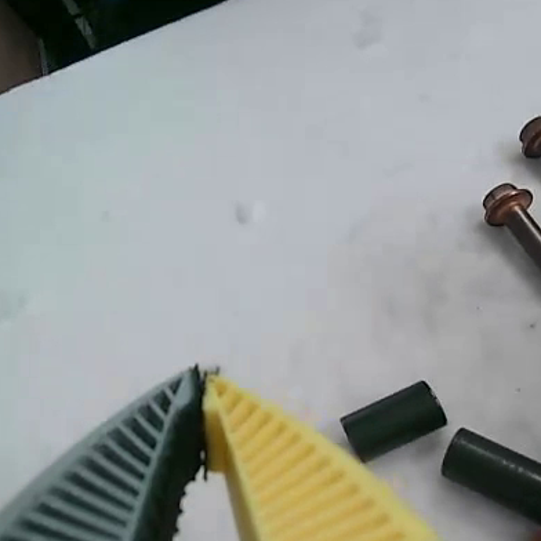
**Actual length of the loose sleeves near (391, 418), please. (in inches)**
around 1.4 inches

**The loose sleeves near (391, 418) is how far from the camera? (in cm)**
around 22.0 centimeters

